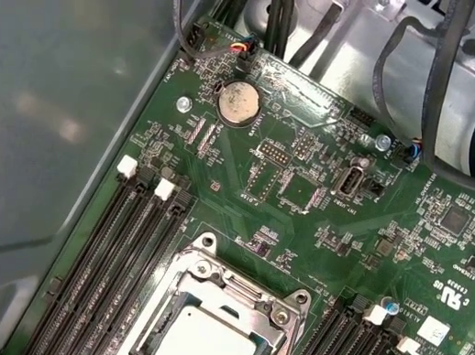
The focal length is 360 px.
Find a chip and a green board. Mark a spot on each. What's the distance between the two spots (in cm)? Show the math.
Chip: at (457, 219), depth ≈ 18.0 cm
Green board: at (263, 177), depth ≈ 18.2 cm
Difference across the image ≈ 9.9 cm
Depth difference = 18.2 - 18.0 = 0.2 cm
Straight-line distance = sqrt(difference across the image^2 + depth difference^2) = sqrt(9.9^2 + 0.2^2) = 9.9 cm
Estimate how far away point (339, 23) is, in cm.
19.1
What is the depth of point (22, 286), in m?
0.180
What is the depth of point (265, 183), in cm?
18.3
